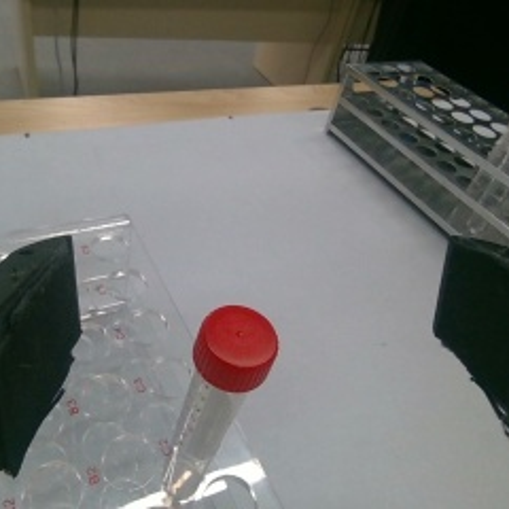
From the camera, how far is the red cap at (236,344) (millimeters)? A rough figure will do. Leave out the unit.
116

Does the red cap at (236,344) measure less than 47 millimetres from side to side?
Yes.

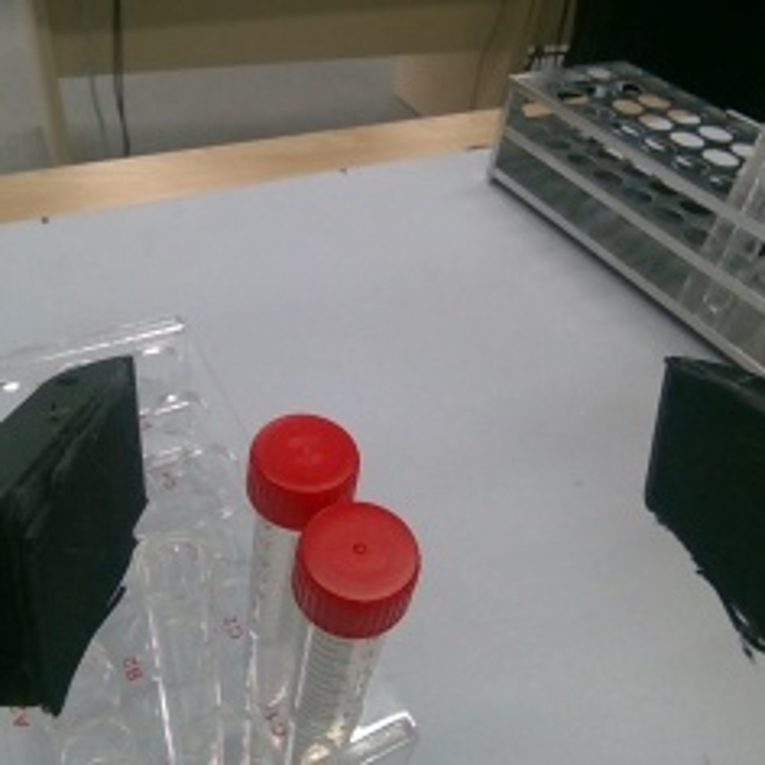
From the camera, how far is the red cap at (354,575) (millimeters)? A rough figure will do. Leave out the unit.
113

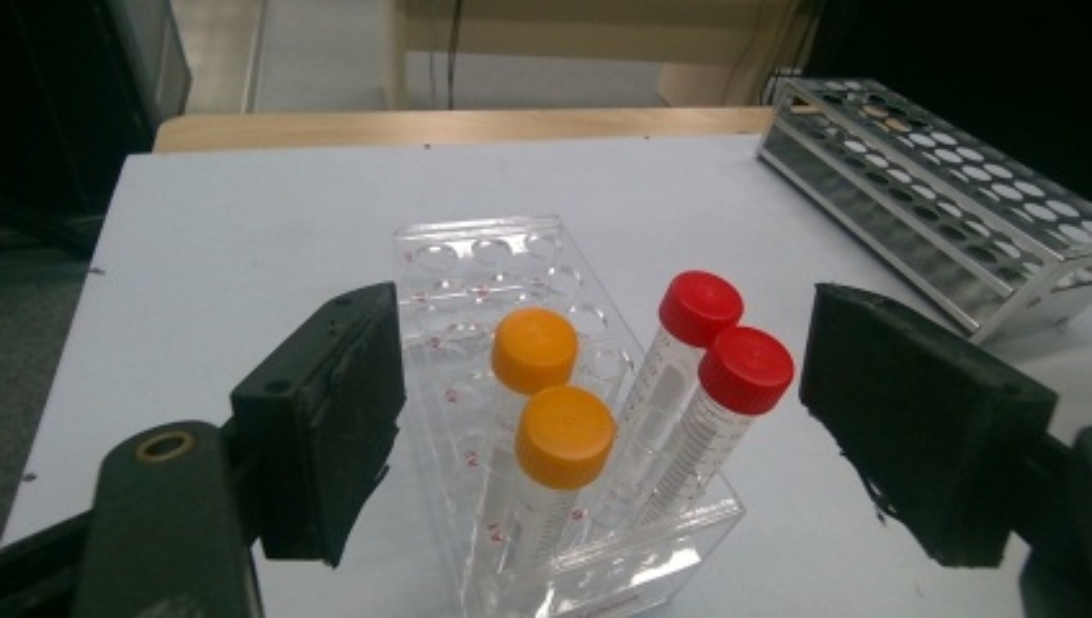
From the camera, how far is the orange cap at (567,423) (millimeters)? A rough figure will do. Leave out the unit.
125

